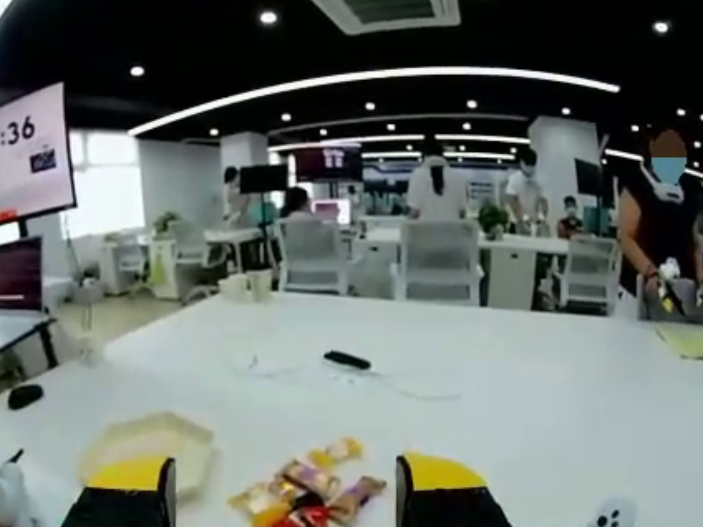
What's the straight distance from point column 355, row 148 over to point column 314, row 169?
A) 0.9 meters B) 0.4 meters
B

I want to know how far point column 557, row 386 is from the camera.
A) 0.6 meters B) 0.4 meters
A

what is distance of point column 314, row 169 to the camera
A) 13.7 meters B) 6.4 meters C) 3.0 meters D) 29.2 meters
C

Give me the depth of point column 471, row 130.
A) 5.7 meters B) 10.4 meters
A

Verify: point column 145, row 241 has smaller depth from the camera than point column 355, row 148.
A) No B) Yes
A

